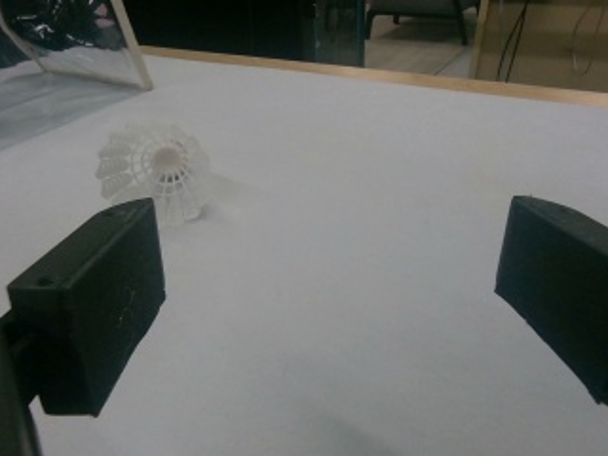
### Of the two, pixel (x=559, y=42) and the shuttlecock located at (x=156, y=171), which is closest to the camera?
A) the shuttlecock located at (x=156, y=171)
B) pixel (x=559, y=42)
A) the shuttlecock located at (x=156, y=171)

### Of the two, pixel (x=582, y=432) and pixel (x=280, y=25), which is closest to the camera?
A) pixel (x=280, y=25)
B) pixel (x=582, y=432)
B) pixel (x=582, y=432)

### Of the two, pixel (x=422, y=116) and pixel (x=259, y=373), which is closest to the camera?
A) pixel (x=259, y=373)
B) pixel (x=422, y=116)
A) pixel (x=259, y=373)

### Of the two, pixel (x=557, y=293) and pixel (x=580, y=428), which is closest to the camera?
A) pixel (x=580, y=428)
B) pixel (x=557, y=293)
B) pixel (x=557, y=293)

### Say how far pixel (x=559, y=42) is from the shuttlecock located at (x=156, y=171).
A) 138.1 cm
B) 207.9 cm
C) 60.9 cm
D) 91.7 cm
A) 138.1 cm

